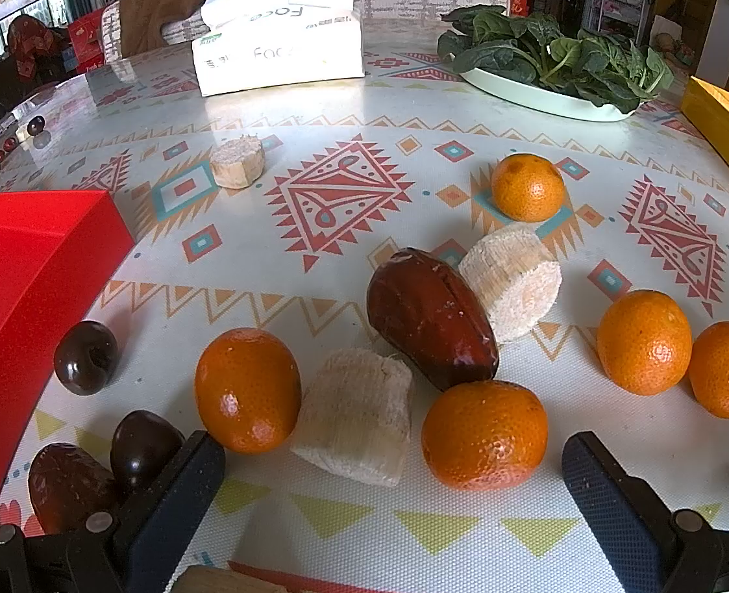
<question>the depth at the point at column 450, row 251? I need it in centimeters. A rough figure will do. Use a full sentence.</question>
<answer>The distance from the camera to the point at column 450, row 251 is 16 centimeters.</answer>
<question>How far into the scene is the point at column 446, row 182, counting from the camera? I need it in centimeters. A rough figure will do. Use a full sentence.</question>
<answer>Measured from the camera, the point at column 446, row 182 is 19 centimeters away.</answer>
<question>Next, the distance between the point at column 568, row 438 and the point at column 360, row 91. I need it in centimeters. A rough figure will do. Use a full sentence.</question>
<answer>The distance from the point at column 568, row 438 to the point at column 360, row 91 is 26 centimeters.</answer>
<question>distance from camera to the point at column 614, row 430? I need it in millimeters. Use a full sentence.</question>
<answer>From the lens, the point at column 614, row 430 is about 104 millimeters away.</answer>
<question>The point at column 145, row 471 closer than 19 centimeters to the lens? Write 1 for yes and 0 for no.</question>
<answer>1</answer>
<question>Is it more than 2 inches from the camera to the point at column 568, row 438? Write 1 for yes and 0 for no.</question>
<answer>1</answer>
